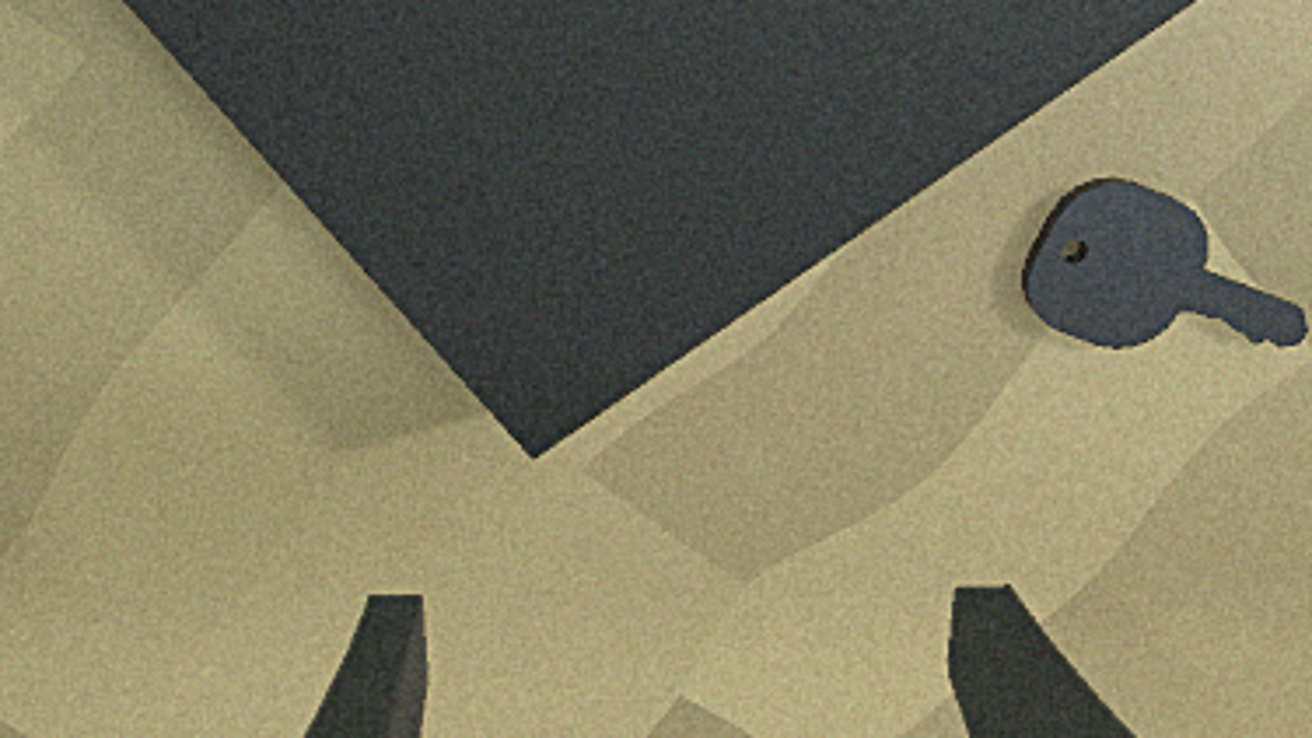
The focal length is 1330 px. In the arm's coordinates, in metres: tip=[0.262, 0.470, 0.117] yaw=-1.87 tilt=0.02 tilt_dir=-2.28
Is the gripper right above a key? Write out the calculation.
Key: at (1138, 271)
Going straight down, the gripper lands at: (646, 378)
Offset right in the picture ≈ 0.079 m
Offset up in the picture ≈ 0.008 m
Picture right, in the arm's axes = (cos(yaw), sin(yaw)) = (cos(-1.87), sin(-1.87)) = (-0.295, -0.956)
Picture up, in the arm's axes = (-sin(yaw), cos(yaw)) = (0.956, -0.295)
Move = offset right × picture right + offset up × picture up = 0.079 × (-0.295, -0.956) + 0.008 × (0.956, -0.295) = (-0.016, -0.078) m
Goal = tip + move = (0.262, 0.470) + (-0.016, -0.078) = (0.246, 0.392) m
Distance to move = √((-0.016)² + (-0.078)²) = 0.080 m
Lined up (within 0.02 m)? 0.080 ≥ 0.02, so no
